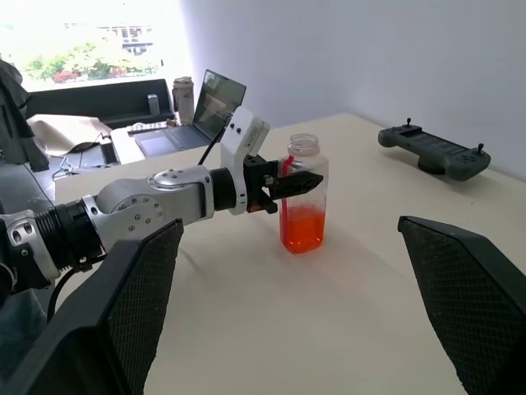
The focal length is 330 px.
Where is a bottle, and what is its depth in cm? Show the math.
Location: (302, 213)
Endpoints: (303, 133), (303, 252)
Size in the image = 252 - 133 = 119 px
Actual size ≈ 15.9 cm
Distance = focal length * actual size / size in the image = 330 * 15.9 / 119 = 44.1 cm
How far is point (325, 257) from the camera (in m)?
0.437
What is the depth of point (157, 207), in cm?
32.0
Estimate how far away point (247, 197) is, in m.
0.380
